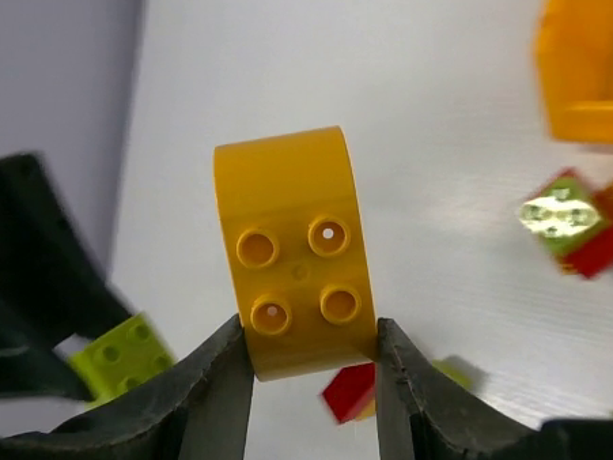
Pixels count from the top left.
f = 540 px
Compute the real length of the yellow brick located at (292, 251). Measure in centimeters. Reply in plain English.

The length of the yellow brick located at (292, 251) is about 6.1 cm.

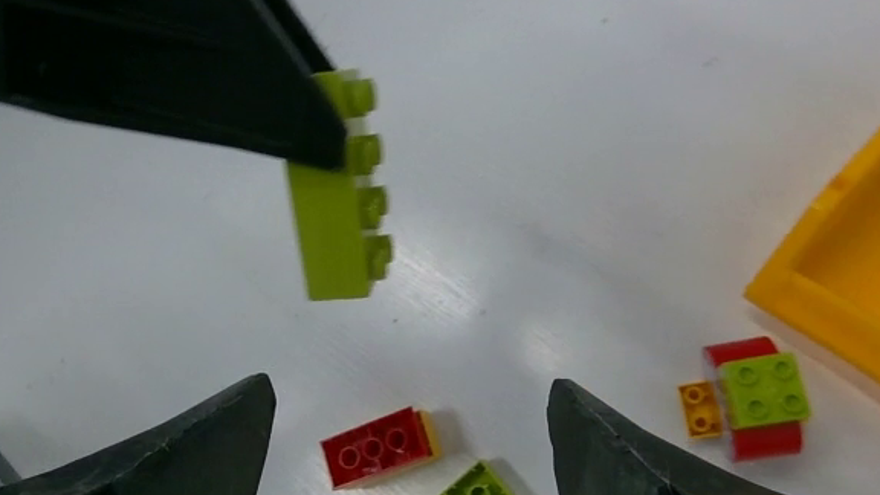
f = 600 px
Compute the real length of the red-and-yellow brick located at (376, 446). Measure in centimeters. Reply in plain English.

The length of the red-and-yellow brick located at (376, 446) is about 6.6 cm.

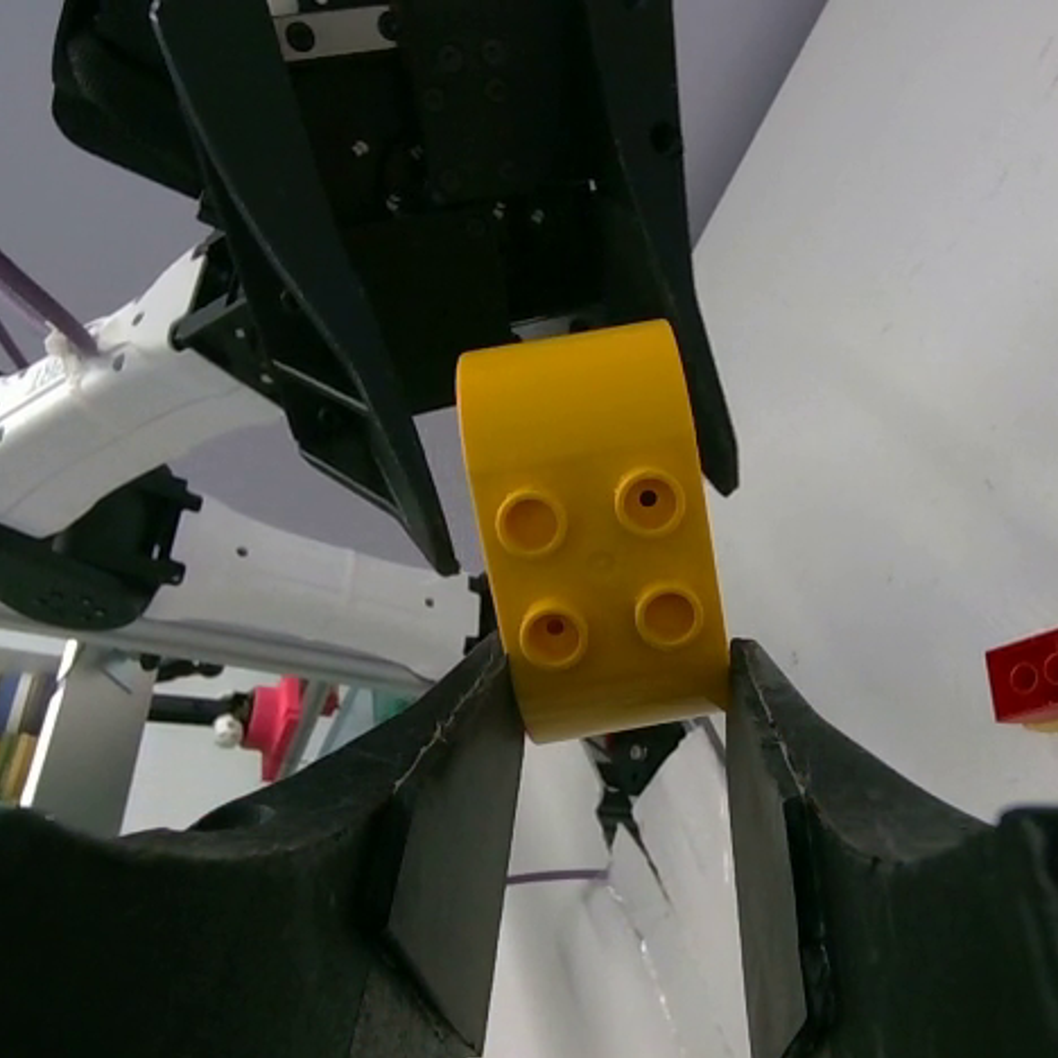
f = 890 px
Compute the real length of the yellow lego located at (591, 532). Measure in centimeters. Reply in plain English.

The length of the yellow lego located at (591, 532) is about 6.1 cm.

